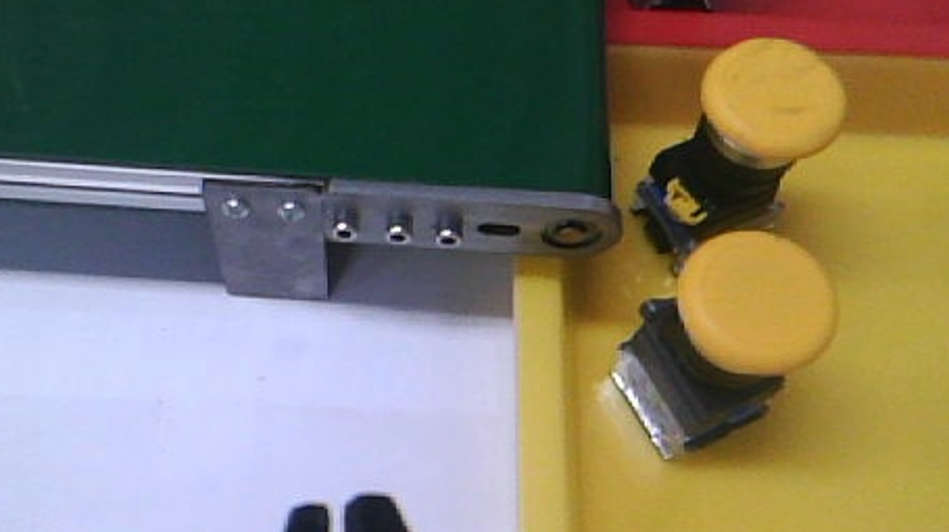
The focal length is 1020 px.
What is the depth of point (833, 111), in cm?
27.3
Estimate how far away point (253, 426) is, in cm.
31.9
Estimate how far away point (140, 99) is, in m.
0.29
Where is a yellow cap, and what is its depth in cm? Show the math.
Location: (753, 295)
Endpoints: (678, 303), (835, 303)
Apparent size = 835 − 678 = 157 px
Real size ≈ 3.7 cm
Depth = focal length × real size / apparent size = 1020 × 3.7 / 157 = 24.0 cm
